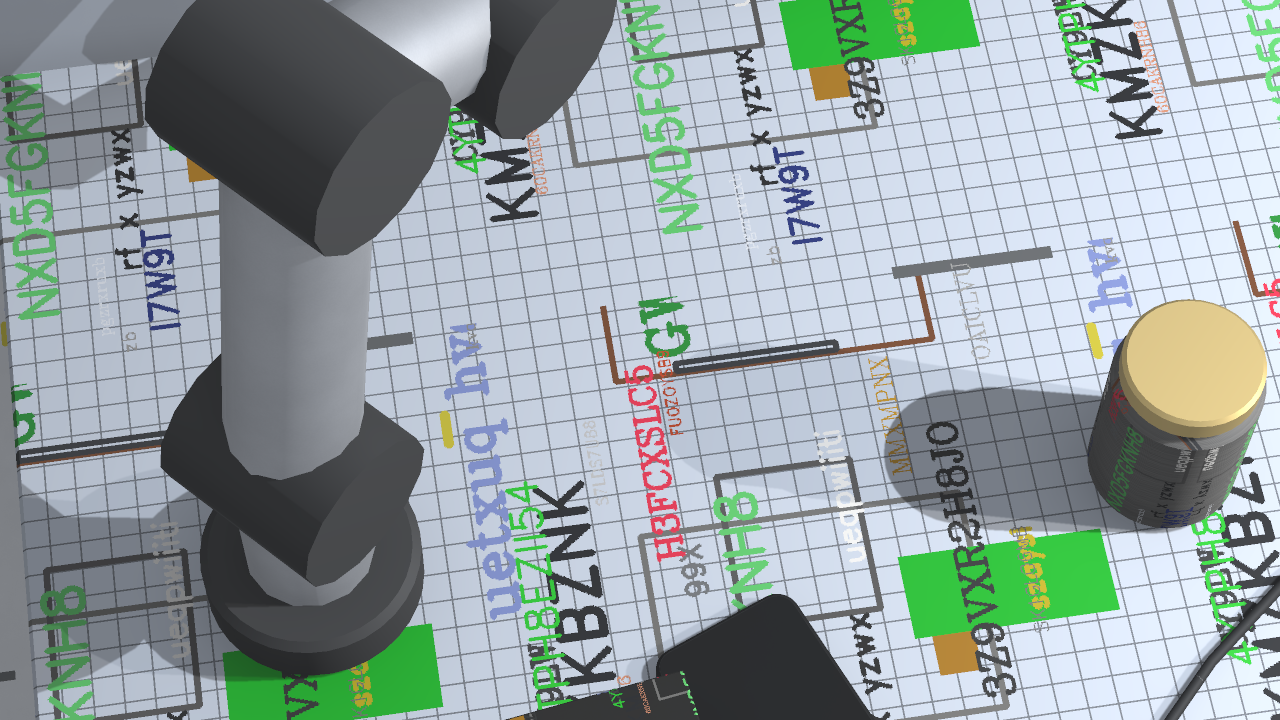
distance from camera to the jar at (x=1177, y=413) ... 1.49 m
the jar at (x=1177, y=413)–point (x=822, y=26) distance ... 0.34 m
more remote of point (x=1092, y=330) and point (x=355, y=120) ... point (x=1092, y=330)
